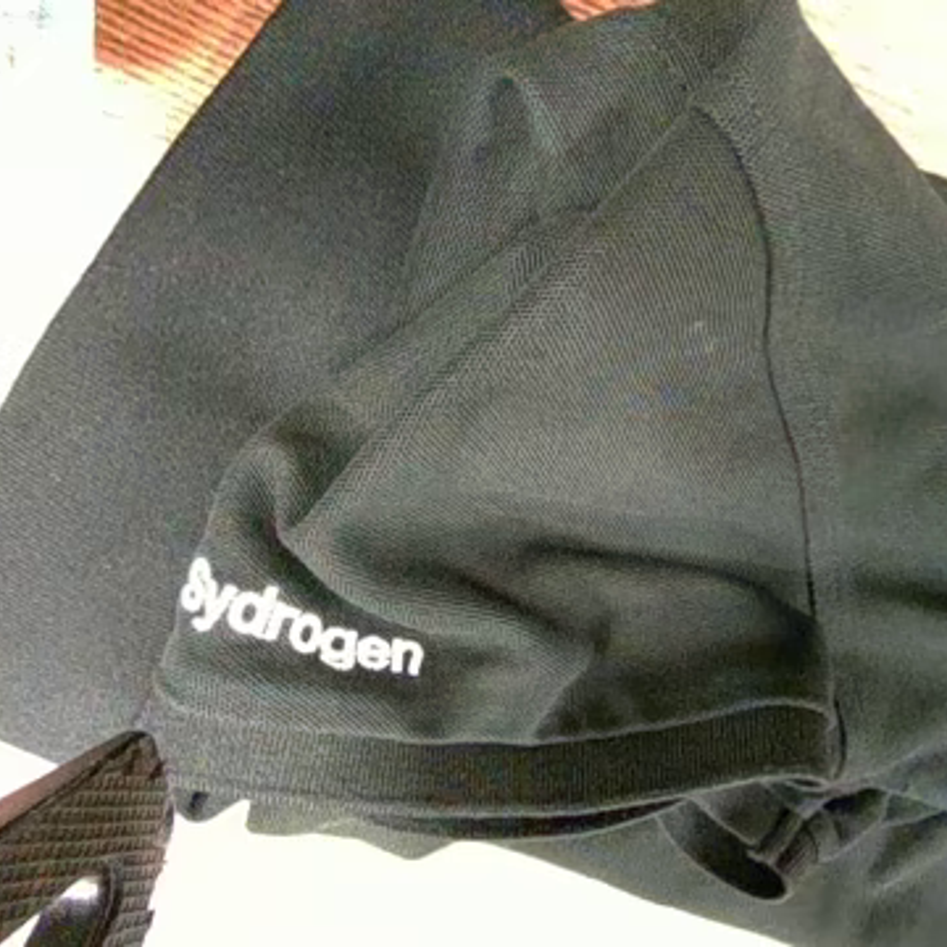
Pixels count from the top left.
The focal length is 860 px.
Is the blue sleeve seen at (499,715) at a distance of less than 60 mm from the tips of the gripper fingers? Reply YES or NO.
I don't see the blue sleeve anywhere in the frame.

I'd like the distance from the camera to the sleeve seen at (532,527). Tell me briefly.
The camera is 193 mm from the sleeve seen at (532,527).

